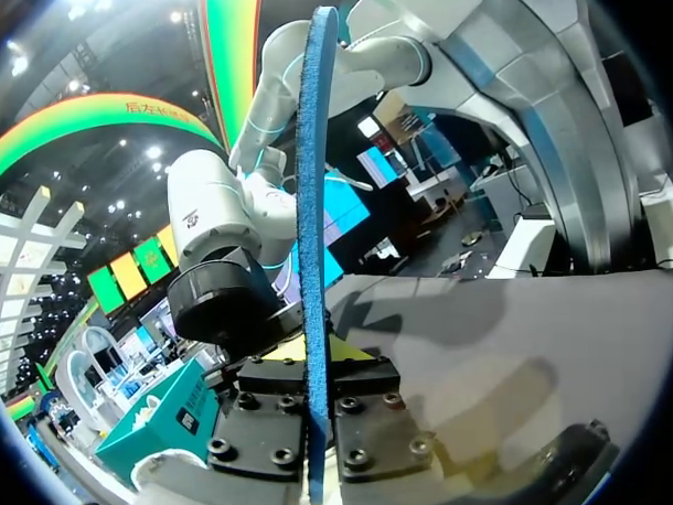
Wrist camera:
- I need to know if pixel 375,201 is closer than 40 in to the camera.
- No.
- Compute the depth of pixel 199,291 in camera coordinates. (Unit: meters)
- 0.122 m.
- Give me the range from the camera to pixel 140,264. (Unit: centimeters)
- 432.4 cm.
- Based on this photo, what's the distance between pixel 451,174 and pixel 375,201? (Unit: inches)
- 75.3 in.
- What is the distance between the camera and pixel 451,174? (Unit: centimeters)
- 345.8 cm.
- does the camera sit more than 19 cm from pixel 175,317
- No.
